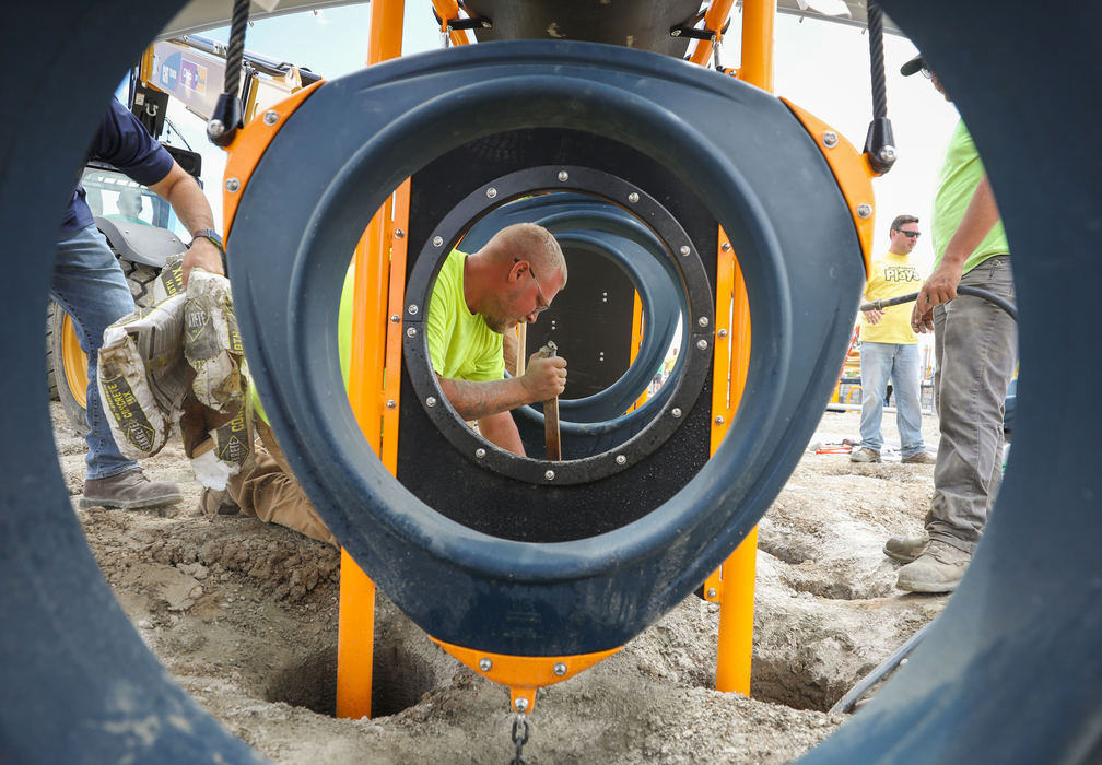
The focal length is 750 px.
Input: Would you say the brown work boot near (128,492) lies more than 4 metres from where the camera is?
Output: no
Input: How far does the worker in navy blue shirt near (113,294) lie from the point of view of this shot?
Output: about 264.8 centimetres
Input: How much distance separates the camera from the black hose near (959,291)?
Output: about 222.7 centimetres
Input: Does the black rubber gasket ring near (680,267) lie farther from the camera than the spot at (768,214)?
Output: yes
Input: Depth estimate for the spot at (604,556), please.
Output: about 111.6 centimetres
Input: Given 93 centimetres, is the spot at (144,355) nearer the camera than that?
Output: no
